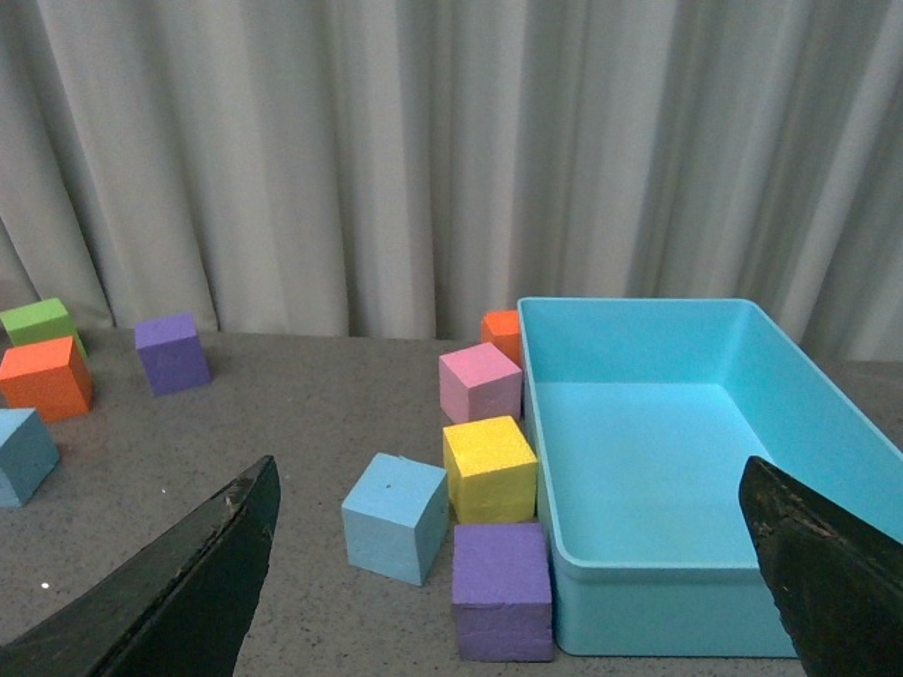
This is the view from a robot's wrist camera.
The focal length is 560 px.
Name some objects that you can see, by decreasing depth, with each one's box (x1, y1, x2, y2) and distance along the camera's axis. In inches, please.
green cube: [0, 298, 86, 357], 24.3 in
gray curtain: [0, 0, 903, 360], 23.9 in
orange cube: [481, 310, 522, 367], 23.0 in
purple cube: [135, 313, 210, 396], 22.7 in
blue plastic bin: [519, 298, 903, 657], 21.9 in
orange cube: [0, 336, 93, 423], 21.1 in
pink cube: [439, 343, 522, 425], 19.8 in
light blue cube: [0, 408, 59, 508], 18.5 in
yellow cube: [443, 416, 538, 523], 16.2 in
light blue cube: [341, 453, 449, 585], 14.8 in
purple cube: [453, 523, 554, 661], 13.1 in

